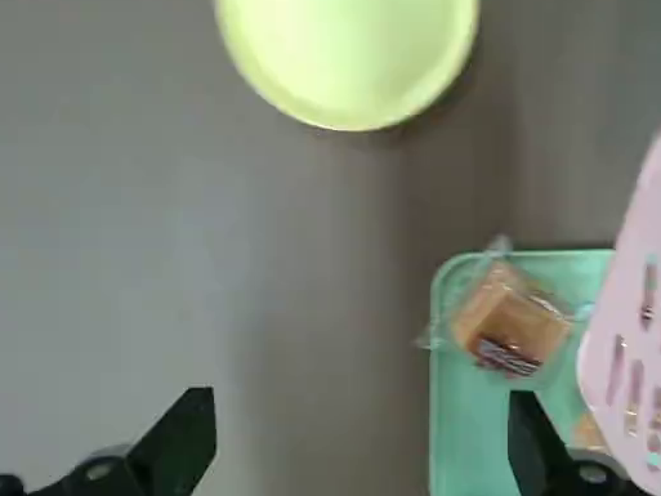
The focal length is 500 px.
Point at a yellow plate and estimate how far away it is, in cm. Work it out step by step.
Pixel: (347, 14)
Edges: (218, 25), (477, 25)
Apparent size = 477 - 218 = 259 px
True size ≈ 19.1 cm
Depth = focal length * true size / apparent size = 500 * 19.1 / 259 = 36.9 cm
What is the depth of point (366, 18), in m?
0.38
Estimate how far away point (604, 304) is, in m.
0.23
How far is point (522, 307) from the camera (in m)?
0.39
